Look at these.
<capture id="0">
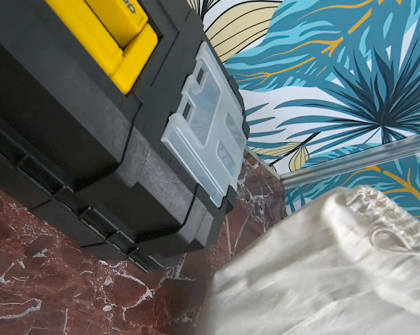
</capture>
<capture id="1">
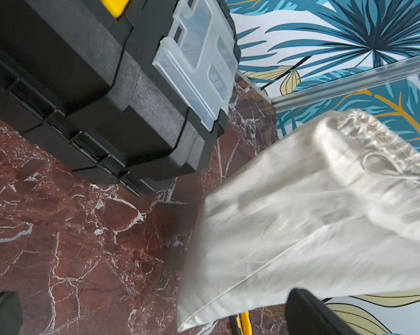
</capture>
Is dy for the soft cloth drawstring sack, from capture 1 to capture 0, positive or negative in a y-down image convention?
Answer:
Positive
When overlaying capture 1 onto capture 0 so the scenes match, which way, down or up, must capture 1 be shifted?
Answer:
Down
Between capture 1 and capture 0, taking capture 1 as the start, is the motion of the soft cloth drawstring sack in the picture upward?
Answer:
No
